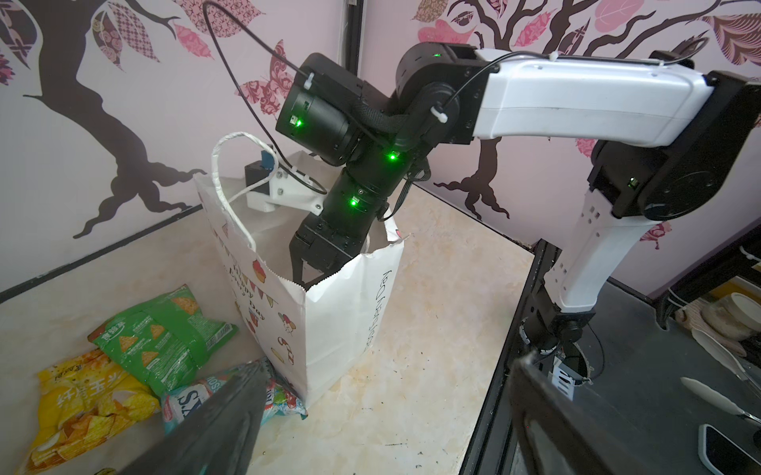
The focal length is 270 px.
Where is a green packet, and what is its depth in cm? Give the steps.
Pixel: (159, 339)
Edges: (131, 307), (201, 365)
Size in pixels = √((201 - 131)² + (365 - 307)²) = 91 px
Real size ≈ 13.0 cm
Depth = focal length × real size / size in pixels = 270 × 13.0 / 91 = 38.6 cm
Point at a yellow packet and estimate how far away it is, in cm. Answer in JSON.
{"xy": [93, 399], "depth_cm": 34.9}
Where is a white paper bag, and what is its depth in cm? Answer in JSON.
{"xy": [315, 329], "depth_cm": 24.9}
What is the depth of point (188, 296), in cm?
43.6
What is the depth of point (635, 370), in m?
0.526
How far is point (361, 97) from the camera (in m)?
0.217
